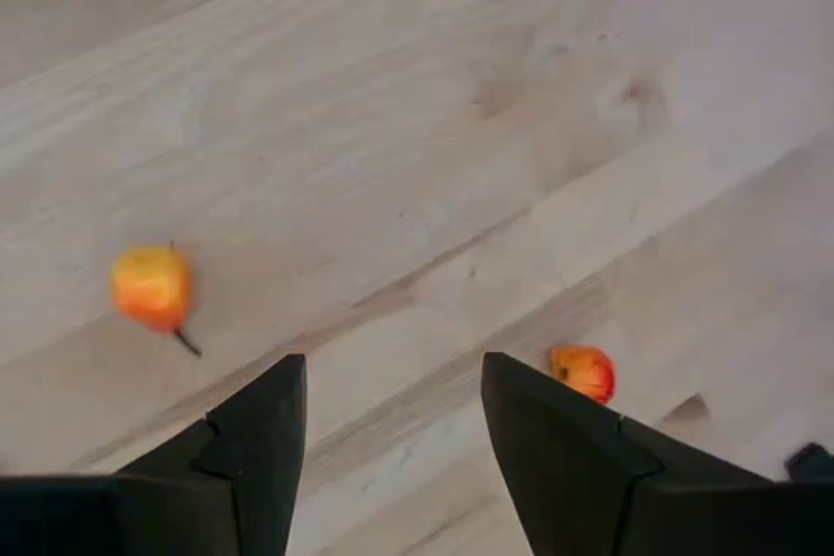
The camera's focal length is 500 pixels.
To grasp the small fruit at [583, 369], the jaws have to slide right.
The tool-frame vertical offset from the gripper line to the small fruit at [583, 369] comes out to 63 mm down.
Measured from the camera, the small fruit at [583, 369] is 233 mm away.
